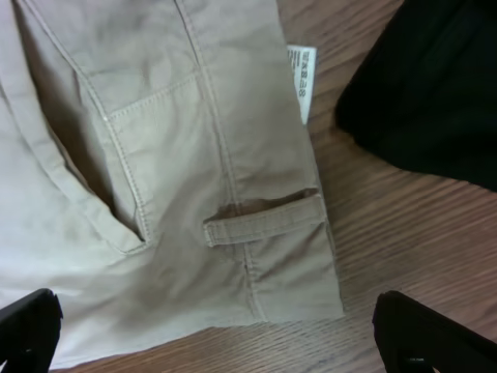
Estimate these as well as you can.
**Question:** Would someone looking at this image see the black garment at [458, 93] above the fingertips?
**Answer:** Yes.

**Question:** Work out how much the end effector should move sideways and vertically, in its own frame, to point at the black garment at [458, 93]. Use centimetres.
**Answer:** right: 12.1 / up: 4.3

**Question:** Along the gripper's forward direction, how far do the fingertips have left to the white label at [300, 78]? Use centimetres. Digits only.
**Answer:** 11.8

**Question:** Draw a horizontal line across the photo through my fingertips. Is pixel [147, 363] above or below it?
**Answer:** Below.

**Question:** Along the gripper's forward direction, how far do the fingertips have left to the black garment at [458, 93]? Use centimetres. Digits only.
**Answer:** 10.1

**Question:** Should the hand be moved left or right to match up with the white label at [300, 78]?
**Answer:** right

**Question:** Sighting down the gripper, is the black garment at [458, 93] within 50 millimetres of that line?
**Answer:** No.

